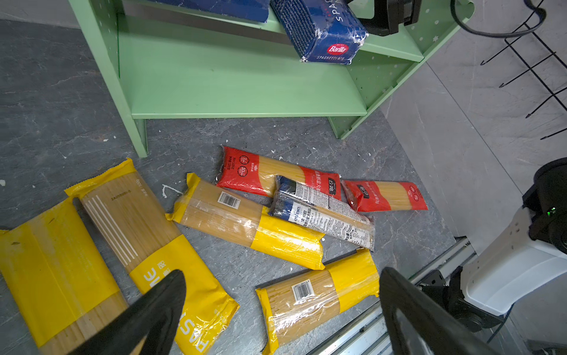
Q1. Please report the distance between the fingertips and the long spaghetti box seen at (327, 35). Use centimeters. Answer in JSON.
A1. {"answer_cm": 19.6}

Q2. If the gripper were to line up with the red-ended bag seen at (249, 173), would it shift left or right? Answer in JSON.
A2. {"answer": "left"}

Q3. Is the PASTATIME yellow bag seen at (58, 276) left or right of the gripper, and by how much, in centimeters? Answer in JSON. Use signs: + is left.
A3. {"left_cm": 28.2}

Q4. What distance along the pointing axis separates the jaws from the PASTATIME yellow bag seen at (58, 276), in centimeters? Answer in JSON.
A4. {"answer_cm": 10.8}

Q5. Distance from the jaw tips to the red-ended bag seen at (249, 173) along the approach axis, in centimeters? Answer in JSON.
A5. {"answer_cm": 30.4}

